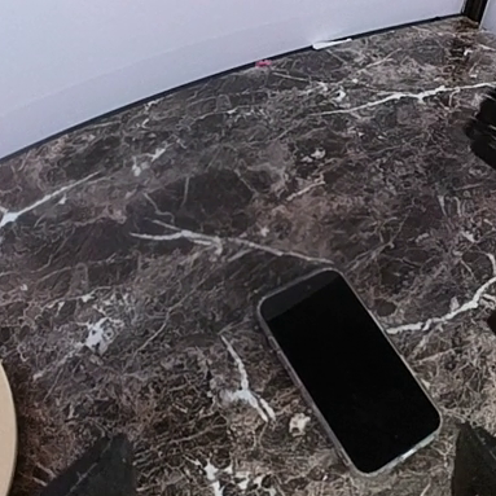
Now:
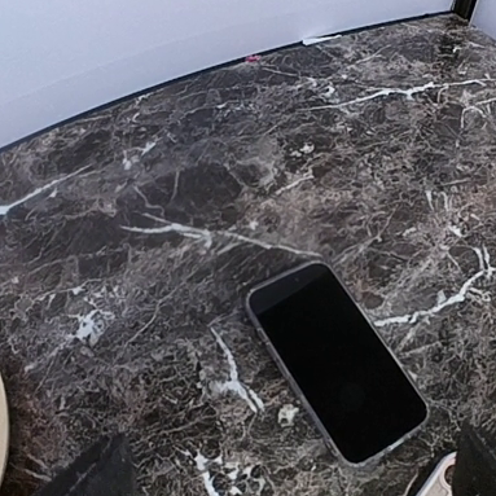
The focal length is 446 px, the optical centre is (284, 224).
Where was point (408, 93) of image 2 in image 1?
[419, 97]
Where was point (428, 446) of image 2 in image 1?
[440, 455]
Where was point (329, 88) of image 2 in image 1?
[340, 93]
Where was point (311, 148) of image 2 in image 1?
[322, 153]
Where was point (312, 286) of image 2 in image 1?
[323, 293]
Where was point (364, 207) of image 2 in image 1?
[376, 213]
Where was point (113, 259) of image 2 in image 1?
[122, 267]
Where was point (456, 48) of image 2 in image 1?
[467, 51]
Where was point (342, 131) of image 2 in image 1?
[353, 136]
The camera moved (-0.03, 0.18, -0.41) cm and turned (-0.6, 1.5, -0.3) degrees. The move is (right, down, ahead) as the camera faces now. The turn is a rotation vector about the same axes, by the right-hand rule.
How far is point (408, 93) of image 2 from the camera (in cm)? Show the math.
Match in image 1: (419, 97)
Lens distortion: too large to triangulate
Depth by eye ≈ 51.4 cm
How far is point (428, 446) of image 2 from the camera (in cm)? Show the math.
Match in image 1: (440, 455)
Lens distortion: too large to triangulate
Depth by eye ≈ 27.1 cm
